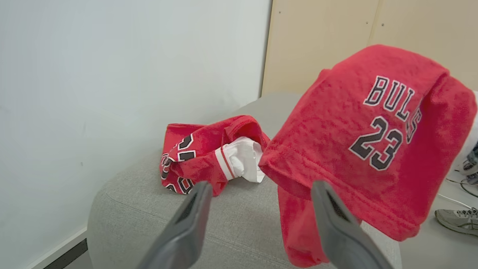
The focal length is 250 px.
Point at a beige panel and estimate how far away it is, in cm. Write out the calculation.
Pixel: (327, 25)
Opposite edges: (269, 28), (369, 40)
Size in pixels = sqrt((369 - 269)**2 + (40 - 28)**2) = 101 px
True size ~ 55.3 cm
Distance = focal length * true size / size in pixels = 250 * 55.3 / 101 = 136.9 cm
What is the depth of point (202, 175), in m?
0.404
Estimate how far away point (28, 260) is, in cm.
55.7
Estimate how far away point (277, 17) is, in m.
1.400
